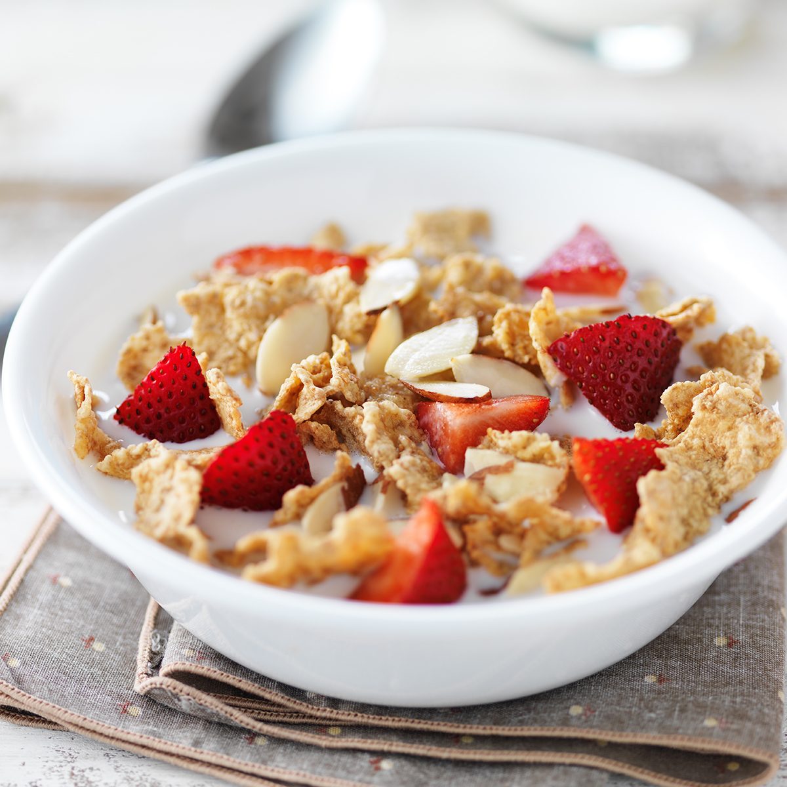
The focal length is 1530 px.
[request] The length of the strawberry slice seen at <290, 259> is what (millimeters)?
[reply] About 34 millimeters, I think.
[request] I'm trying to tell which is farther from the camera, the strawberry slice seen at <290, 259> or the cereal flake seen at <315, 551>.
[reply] The strawberry slice is deeper.
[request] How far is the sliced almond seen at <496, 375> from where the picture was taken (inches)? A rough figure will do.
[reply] Around 12 inches.
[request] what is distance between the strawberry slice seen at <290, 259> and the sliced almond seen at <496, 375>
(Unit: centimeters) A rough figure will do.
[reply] About 7 centimeters, straight-line.
